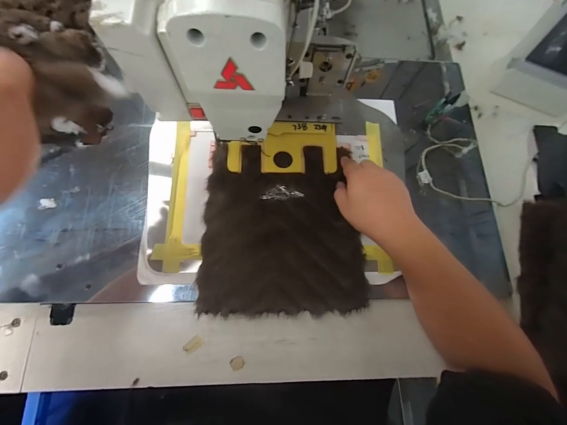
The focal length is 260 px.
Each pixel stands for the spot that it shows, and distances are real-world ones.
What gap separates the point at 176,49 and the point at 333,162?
0.289 m

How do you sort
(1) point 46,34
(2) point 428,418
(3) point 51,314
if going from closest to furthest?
1. (2) point 428,418
2. (3) point 51,314
3. (1) point 46,34

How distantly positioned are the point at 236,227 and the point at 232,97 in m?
0.188

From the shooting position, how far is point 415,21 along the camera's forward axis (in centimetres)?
56.3

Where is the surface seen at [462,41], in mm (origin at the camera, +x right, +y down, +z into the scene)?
(382, -365, 551)

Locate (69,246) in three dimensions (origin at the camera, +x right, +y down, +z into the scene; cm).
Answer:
(-32.5, 5.1, 39.3)

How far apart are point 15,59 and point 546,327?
27.74 inches

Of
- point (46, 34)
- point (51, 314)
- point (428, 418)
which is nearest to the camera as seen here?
point (428, 418)

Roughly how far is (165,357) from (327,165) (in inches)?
15.17

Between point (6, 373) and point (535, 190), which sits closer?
point (6, 373)

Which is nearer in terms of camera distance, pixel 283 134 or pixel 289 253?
pixel 289 253

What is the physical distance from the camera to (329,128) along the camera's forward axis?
451 millimetres

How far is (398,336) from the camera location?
1.315 feet

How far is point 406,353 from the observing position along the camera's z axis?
38.8cm

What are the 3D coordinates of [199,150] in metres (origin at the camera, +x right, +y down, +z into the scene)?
(-0.143, -0.106, 0.438)

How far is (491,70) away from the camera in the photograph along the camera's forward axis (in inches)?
21.60

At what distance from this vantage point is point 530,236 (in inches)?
16.95

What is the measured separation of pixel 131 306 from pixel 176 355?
108mm

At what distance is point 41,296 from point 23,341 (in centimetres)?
8.0

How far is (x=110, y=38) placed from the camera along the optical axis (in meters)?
0.210

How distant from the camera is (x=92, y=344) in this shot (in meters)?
0.382

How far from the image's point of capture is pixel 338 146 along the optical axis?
450 mm
